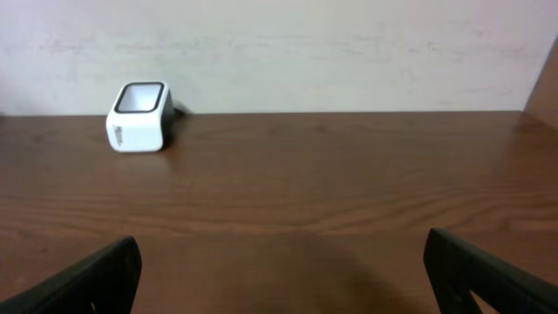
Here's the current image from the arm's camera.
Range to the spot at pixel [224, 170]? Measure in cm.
~43.2 centimetres
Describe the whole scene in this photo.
A mostly empty brown wooden surface stretches back to a pale wall. A small white box-like object with a grey recessed top sits toward the back left. Two dark gripper fingers reach in from the lower left and lower right corners.
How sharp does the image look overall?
The image looks somewhat soft and low in detail.
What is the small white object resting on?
A brown wooden surface
